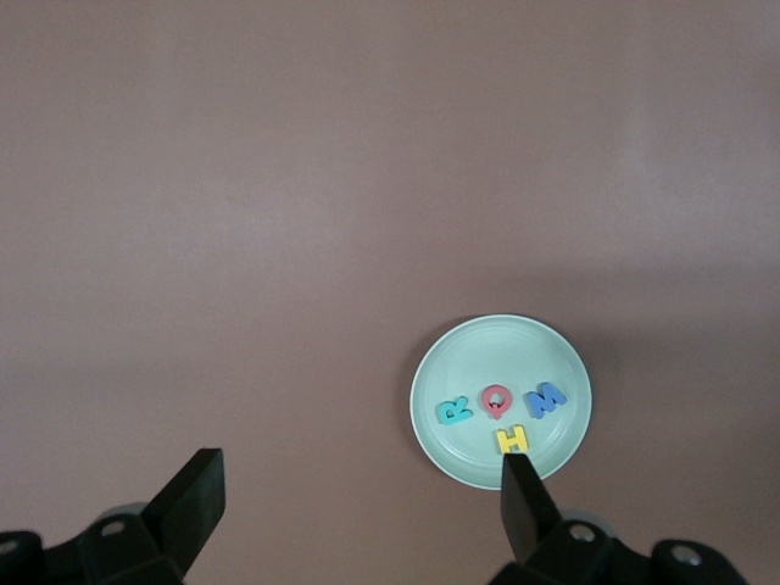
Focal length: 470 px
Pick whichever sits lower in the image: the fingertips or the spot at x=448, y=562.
the spot at x=448, y=562
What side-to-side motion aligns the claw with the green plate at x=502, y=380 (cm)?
right: 13.3 cm
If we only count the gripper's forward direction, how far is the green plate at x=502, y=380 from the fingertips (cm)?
36.9 cm
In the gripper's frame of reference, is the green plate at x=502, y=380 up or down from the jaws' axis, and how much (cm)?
down: 6.5 cm
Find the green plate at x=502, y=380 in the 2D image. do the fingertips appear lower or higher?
lower
